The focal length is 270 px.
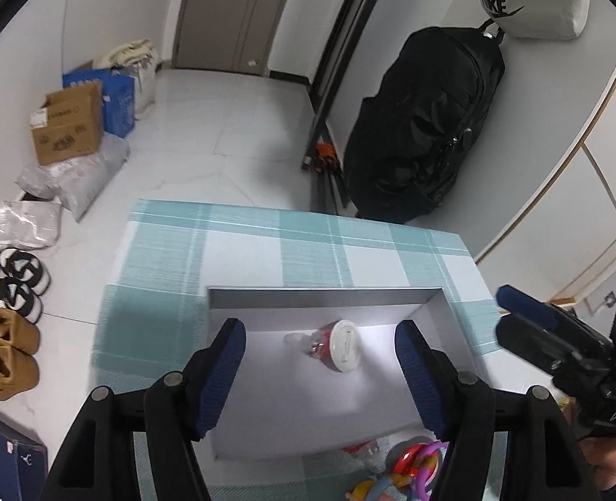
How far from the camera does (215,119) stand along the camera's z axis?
1.26 m

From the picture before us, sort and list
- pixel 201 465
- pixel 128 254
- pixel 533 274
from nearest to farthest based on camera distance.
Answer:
pixel 201 465 < pixel 128 254 < pixel 533 274

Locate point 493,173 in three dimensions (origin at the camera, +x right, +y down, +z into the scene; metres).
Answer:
(0.333, -0.143, 0.392)

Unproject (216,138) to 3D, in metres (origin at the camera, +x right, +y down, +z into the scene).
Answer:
(-0.431, -0.526, 1.143)

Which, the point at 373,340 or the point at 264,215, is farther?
the point at 264,215

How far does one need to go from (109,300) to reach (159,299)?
0.150ft

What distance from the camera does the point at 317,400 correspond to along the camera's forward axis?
0.582ft

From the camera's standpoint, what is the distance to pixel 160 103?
4.126 ft

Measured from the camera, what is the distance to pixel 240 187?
96.5 centimetres

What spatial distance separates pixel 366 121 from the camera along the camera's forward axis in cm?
54.4

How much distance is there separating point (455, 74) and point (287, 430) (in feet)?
1.62

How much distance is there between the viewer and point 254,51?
5.839 feet

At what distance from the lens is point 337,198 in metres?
1.03

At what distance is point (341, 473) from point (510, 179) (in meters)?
0.48

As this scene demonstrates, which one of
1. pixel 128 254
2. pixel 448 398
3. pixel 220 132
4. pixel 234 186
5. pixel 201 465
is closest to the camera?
pixel 448 398

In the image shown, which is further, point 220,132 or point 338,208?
point 220,132

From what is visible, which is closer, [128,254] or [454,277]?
[128,254]

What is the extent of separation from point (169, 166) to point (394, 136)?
2.829ft

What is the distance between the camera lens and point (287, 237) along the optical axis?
0.28m

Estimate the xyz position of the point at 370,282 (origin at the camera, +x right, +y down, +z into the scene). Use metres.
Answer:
(0.064, 0.033, 0.271)

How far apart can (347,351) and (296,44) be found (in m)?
2.38

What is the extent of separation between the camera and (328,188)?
3.427 ft

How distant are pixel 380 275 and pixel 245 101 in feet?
5.39
